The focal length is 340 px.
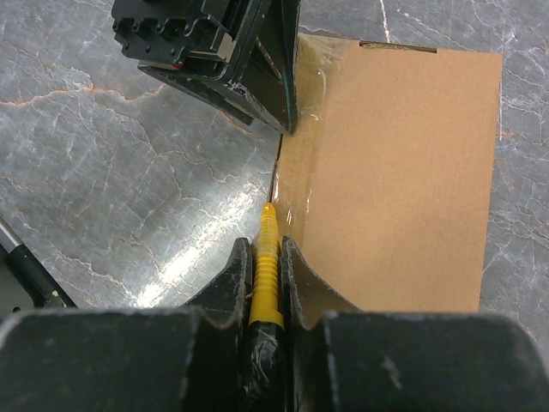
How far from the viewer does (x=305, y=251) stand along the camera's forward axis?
20.6 cm

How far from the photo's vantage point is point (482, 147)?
0.206 meters

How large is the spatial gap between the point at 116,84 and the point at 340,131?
0.184 meters

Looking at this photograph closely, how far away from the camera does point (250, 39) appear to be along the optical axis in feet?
0.453

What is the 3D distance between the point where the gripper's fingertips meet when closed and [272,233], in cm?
0.7

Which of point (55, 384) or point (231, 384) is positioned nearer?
point (55, 384)

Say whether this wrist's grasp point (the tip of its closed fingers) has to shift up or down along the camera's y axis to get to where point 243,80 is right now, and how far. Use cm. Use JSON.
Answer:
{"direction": "up", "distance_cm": 7.8}

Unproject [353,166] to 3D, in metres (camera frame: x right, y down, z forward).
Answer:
(0.050, -0.025, 0.209)

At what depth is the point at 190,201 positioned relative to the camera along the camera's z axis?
251 mm

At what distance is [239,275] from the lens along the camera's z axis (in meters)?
0.102

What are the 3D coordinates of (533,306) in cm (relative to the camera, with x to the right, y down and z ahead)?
(17.6, 6.7, 22.3)

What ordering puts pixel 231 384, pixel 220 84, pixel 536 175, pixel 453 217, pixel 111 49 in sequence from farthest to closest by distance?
pixel 111 49 > pixel 536 175 > pixel 453 217 > pixel 220 84 > pixel 231 384

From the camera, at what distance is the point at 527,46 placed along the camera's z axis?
24.3 cm

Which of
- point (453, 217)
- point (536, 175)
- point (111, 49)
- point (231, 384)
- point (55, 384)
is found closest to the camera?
point (55, 384)

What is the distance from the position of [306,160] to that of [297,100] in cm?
4.0

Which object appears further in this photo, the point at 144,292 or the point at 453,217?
the point at 144,292

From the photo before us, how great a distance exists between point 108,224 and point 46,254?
0.054m

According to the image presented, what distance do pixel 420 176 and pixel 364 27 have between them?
0.130 m

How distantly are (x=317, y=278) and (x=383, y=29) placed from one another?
23.0 cm

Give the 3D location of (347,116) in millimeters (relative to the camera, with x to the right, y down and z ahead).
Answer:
(48, -57, 213)

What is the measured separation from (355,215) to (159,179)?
0.147 metres

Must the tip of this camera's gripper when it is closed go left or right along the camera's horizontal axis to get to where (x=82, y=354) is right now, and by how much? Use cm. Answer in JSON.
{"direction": "left", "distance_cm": 1.6}

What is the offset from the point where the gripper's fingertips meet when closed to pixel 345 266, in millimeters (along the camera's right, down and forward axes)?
(46, 18, 53)

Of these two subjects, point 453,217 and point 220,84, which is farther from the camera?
point 453,217

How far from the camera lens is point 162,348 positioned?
33 millimetres

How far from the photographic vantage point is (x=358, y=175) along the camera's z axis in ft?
0.685

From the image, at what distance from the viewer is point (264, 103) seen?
6.93 inches
